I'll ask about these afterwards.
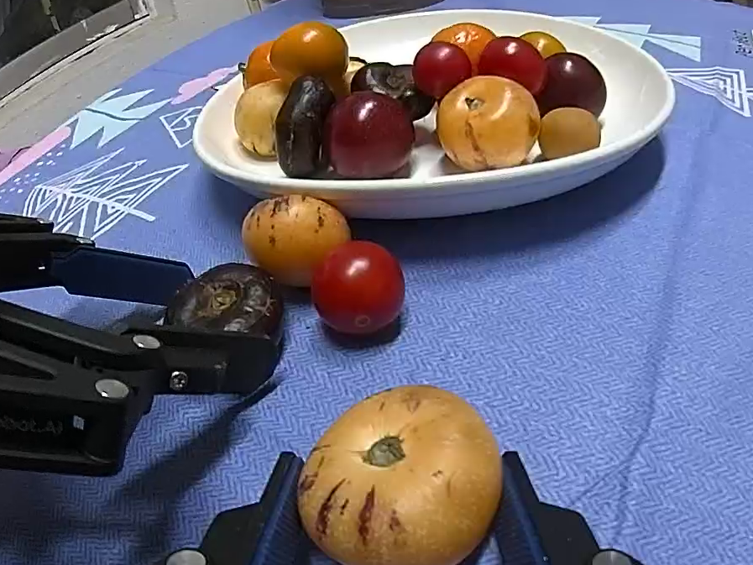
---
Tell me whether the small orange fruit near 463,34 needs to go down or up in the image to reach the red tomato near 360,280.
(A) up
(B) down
(B)
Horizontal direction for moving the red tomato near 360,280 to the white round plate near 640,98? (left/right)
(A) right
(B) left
(A)
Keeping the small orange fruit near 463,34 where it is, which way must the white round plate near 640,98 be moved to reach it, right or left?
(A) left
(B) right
(A)
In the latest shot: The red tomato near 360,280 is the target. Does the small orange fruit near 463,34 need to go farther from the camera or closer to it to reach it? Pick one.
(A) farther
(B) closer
(B)
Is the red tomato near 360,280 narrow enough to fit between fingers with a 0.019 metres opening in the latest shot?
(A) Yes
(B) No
(B)
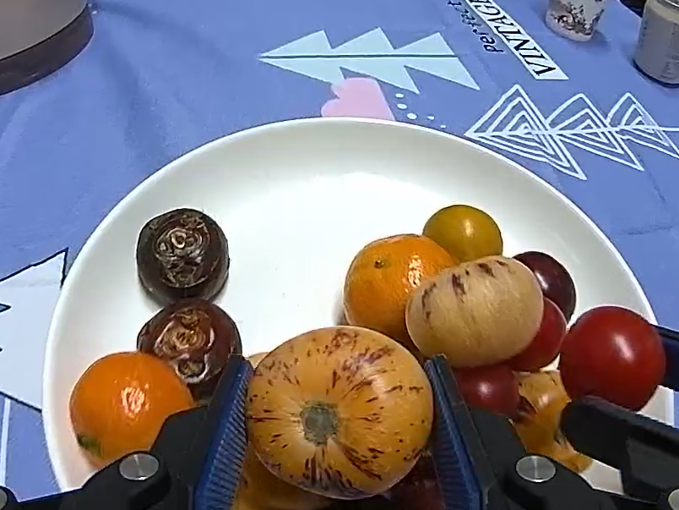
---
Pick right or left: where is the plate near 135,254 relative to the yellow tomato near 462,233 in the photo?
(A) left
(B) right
(A)
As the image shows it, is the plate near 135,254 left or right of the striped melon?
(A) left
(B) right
(A)
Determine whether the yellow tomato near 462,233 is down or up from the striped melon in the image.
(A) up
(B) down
(A)
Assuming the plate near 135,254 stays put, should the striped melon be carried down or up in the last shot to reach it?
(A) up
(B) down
(A)
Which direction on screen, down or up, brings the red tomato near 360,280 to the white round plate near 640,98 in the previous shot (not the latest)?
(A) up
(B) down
(A)
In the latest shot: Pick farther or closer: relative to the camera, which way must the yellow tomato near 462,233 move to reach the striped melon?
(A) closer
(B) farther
(A)
